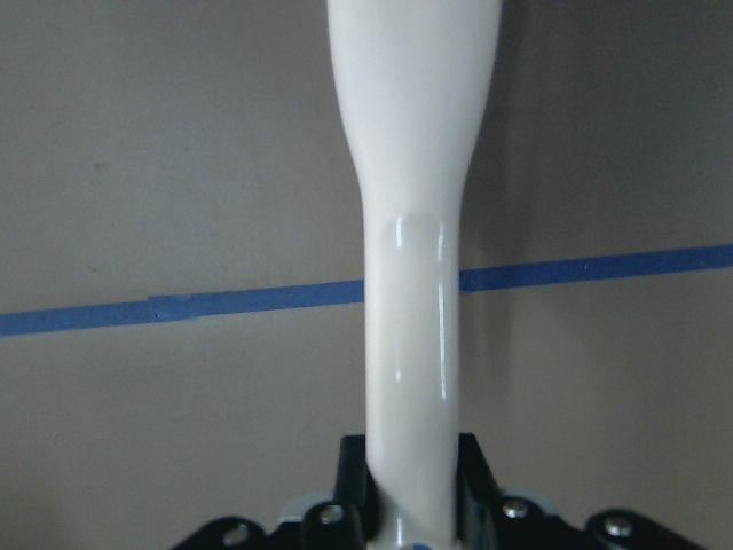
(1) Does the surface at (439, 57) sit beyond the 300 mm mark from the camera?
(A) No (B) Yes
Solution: (A) No
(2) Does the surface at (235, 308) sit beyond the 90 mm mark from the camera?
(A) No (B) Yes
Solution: (B) Yes
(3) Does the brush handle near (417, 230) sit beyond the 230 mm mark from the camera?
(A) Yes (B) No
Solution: (B) No
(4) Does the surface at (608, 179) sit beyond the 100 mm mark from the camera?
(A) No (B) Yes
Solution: (B) Yes
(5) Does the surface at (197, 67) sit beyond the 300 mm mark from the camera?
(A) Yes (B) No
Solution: (B) No
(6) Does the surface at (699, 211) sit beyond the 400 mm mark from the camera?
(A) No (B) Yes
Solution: (A) No
